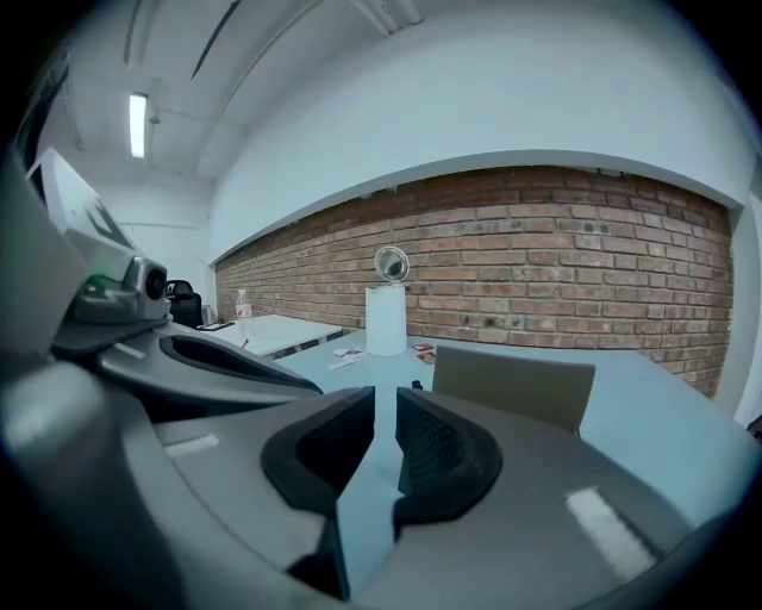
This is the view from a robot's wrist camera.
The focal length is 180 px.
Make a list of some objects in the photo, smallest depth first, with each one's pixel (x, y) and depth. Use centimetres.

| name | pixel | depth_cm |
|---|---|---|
| white cylinder | [385, 306] | 53.8 |
| clear plastic bottle | [243, 306] | 66.8 |

